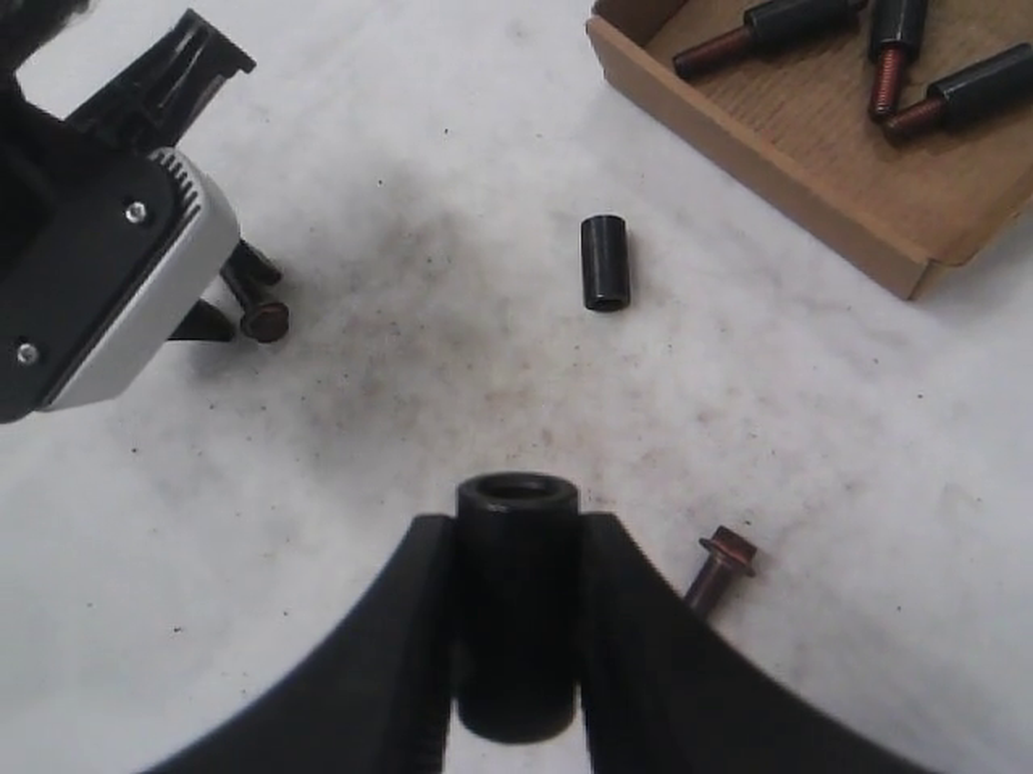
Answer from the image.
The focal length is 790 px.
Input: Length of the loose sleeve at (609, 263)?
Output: 0.037 meters
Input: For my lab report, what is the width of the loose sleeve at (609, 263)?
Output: 0.018 meters
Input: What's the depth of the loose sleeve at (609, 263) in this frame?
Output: 0.295 meters
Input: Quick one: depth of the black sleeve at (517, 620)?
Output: 0.106 meters
